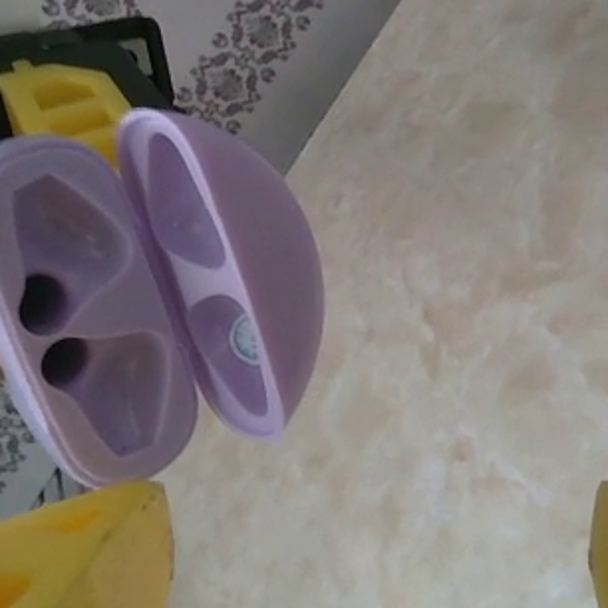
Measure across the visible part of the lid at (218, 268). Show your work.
Actual size ≈ 2.3 cm
Endpoints: (162, 289), (310, 235)
Size in pixels = sqrt((310 - 162)^2 + (289 - 235)^2) = 158 px
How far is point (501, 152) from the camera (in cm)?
49.1
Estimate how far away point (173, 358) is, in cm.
10.9
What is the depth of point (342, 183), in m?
0.622
